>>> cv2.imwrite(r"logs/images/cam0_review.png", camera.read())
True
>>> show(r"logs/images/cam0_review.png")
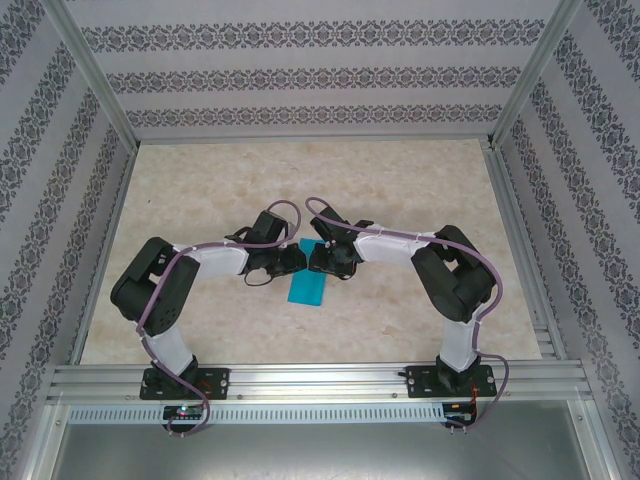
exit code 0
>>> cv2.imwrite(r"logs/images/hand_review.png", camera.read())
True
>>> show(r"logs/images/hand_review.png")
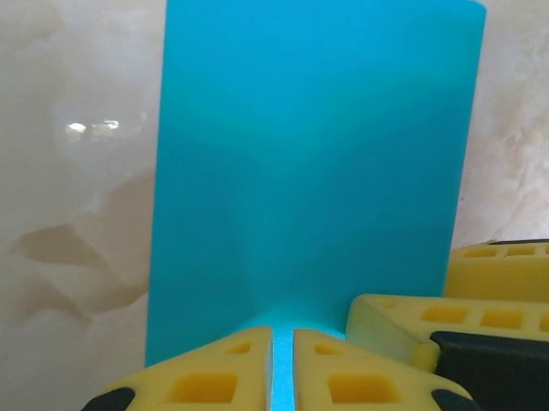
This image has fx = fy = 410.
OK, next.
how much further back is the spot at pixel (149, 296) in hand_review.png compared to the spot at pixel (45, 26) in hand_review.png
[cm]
2.1 centimeters farther.
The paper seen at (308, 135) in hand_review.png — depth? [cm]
Estimated at 10.3 centimeters.
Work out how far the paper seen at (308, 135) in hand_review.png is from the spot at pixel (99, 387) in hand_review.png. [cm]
approx 7.4 centimeters
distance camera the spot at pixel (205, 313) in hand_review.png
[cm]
9.6 centimeters or so.
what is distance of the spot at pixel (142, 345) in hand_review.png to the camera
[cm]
The depth is 8.8 centimeters.
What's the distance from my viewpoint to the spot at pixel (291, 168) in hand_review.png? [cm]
Its depth is about 10.2 centimeters.
